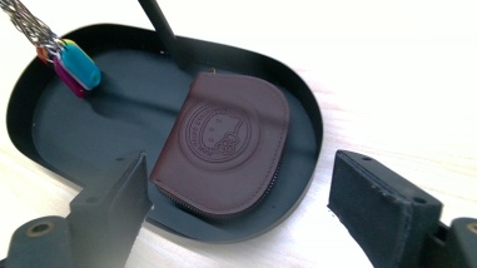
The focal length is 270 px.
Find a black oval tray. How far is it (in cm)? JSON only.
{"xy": [70, 132], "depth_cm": 26.8}
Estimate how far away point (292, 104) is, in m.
0.223
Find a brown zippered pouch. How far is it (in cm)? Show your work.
Position in the image: (218, 163)
Endpoints: (196, 212), (257, 77)
Apparent size = sqrt((257 - 196)**2 + (212 - 77)**2) = 148 px
True size ~ 10.7 cm
Depth = focal length * true size / apparent size = 270 * 10.7 / 148 = 19.5 cm
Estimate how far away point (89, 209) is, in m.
0.067
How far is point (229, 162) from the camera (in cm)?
19.0
